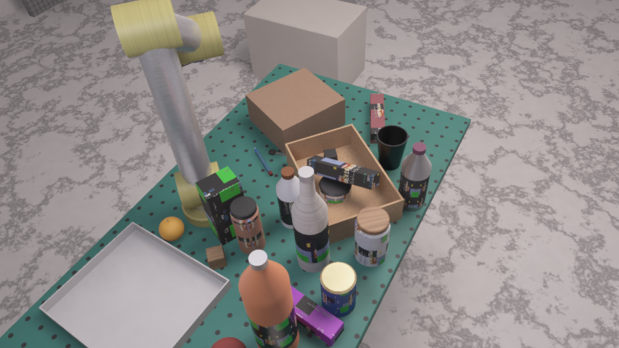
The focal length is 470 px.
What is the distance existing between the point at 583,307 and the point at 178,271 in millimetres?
1446

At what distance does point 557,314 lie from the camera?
1.665 metres

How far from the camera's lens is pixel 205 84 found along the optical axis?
2.728 m

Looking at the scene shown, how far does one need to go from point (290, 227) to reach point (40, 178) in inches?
66.54

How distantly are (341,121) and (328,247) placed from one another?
48.4 cm

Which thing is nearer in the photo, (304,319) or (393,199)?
(304,319)

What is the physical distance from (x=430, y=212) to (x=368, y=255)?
41.08 inches

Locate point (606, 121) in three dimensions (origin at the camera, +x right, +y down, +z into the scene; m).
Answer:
(1.488, -0.265, 2.331)

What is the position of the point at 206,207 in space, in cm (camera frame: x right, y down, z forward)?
(-23.5, 7.6, 106.7)

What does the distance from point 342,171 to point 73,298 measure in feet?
2.268

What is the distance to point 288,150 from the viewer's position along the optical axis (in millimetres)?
1246

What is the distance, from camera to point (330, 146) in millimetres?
1330

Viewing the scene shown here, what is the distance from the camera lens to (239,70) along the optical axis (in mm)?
2800

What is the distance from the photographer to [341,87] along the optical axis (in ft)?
5.065

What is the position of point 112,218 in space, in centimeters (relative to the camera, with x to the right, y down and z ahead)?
(-87.6, 19.9, 208.0)

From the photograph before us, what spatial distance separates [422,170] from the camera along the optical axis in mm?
1076

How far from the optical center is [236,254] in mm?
1121

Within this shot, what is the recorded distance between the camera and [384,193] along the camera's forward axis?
120.7 cm

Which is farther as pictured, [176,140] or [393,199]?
[393,199]

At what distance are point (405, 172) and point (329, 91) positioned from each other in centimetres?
40.3
